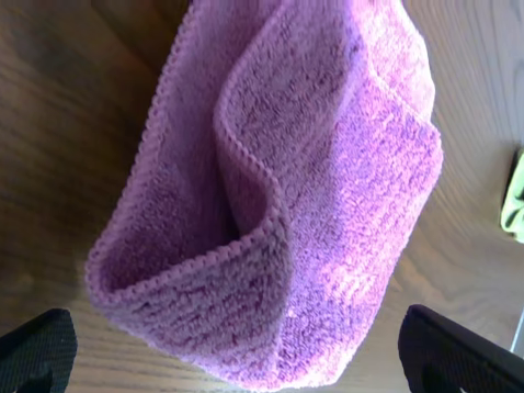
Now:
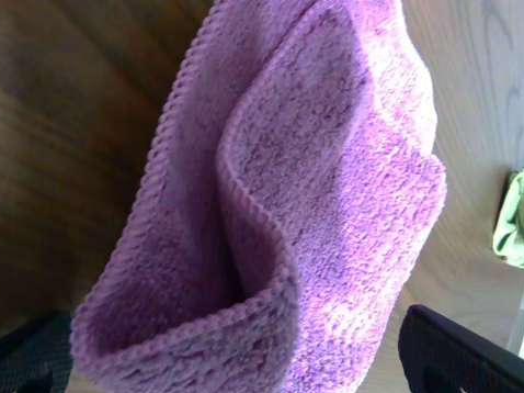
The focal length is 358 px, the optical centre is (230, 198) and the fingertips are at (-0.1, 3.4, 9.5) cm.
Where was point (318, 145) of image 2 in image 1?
[312, 109]
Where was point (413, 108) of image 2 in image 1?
[409, 76]
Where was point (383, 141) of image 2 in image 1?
[378, 108]
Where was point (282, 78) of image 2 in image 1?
[275, 44]
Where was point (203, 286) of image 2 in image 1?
[203, 238]
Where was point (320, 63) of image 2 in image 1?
[312, 30]
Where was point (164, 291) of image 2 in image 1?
[167, 237]
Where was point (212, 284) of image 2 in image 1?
[212, 237]
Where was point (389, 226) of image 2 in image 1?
[385, 191]
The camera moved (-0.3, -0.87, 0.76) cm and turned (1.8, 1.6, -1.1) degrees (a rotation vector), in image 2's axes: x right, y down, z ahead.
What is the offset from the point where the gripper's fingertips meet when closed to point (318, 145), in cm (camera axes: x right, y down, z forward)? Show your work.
Same point in image 1: (312, 109)
Lens distortion: small
Without the rotation = (312, 109) rotated by (-1.8, -1.6, 1.1) degrees = (303, 123)
Parallax in y = 123 - 145 = -22 px
Pixels from centre = 123 - 198 = -75 px
Depth = (focal length * move down - pixels from centre * move ahead) / parallax = (358 * (-0.87) - (-75) * 0.76) / (-22) = (-311.46 - (-57)) / (-22) = -254.46 / (-22) = 11.6 cm
Right of the camera = (x - centre x) * depth / focal length = (318 - 230) * 11.6 / 358 = 2.9 cm
Down from the camera = (y - centre y) * depth / focal length = (145 - 198) * 11.6 / 358 = -1.7 cm
From the fingertips = (right, down, depth) - fingertips = (2.9, -1.7, 11.6) - (-0.1, 3.4, 9.5) = (3.0, -5.1, 2.1) cm
Between the fingers? no
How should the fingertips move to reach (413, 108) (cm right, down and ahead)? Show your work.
Same point in image 1: (409, 76)
Lens distortion: small
Without the rotation = (409, 76) rotated by (-1.8, -1.6, 1.1) degrees = (397, 93)
Parallax in x = 397 - 413 = -16 px
Pixels from centre = 397 - 230 = 167 px
Depth = (focal length * move right - pixels from centre * move ahead) / parallax = (358 * (-0.3) - 167 * 0.76) / (-16) = (-107.4 - 126.92) / (-16) = -234.32 / (-16) = 14.6 cm
Right of the camera = (x - centre x) * depth / focal length = (413 - 230) * 14.6 / 358 = 7.5 cm
Down from the camera = (y - centre y) * depth / focal length = (108 - 198) * 14.6 / 358 = -3.7 cm
From the fingertips = (right, down, depth) - fingertips = (7.5, -3.7, 14.6) - (-0.1, 3.4, 9.5) = (7.6, -7.1, 5.1) cm
Between the fingers? no
